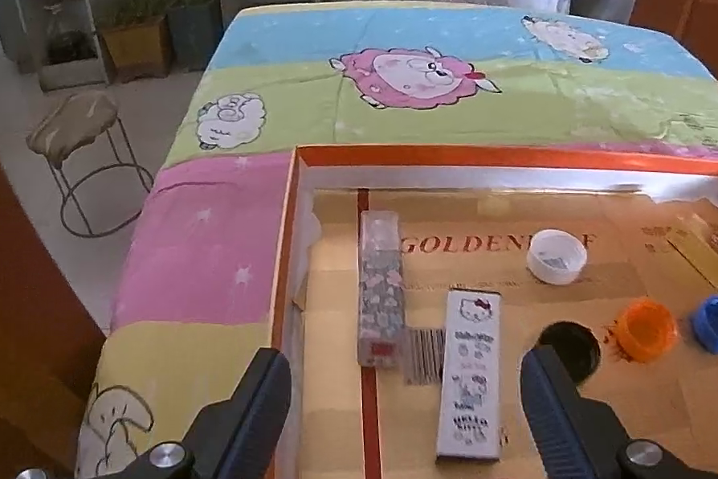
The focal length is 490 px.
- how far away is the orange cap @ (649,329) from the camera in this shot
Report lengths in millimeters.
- Roughly 220 mm.
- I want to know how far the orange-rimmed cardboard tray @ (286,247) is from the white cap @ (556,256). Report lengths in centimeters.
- Roughly 13 cm.
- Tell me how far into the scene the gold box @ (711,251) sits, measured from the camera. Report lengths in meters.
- Roughly 0.24 m.
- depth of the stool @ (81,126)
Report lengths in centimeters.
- Roughly 93 cm.
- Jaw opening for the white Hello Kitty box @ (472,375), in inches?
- Roughly 1 in.
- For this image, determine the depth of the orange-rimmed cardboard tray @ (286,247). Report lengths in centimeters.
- Roughly 22 cm.
